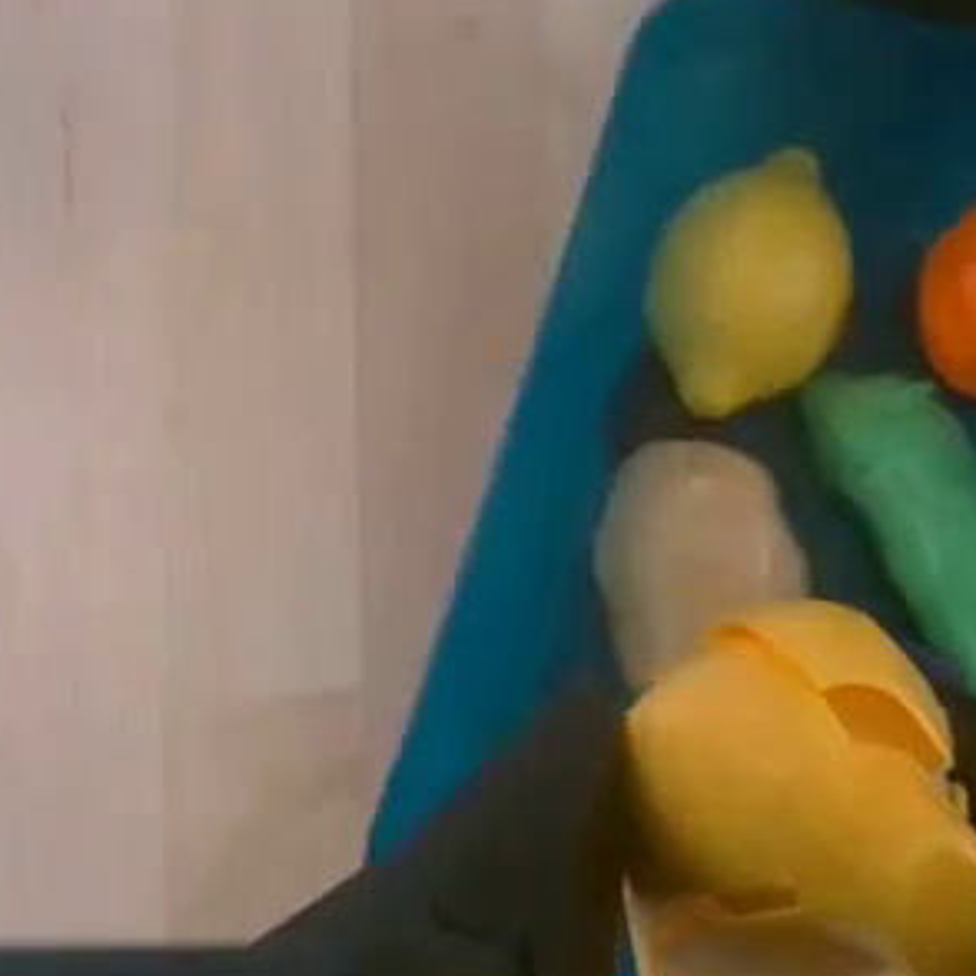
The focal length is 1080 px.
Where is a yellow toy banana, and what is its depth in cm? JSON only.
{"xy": [808, 834], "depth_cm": 7.7}
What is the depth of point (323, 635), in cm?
25.2
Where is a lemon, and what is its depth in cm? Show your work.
Position in the image: (748, 277)
Edge pixels: (707, 186), (794, 387)
Apparent span = √((794 − 707)² + (387 − 186)²) = 219 px
Physical span ≈ 4.5 cm
Distance from the camera = focal length × physical span ÷ apparent span = 1080 × 4.5 ÷ 219 = 22.2 cm
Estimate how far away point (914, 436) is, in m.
0.22
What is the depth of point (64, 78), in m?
0.27
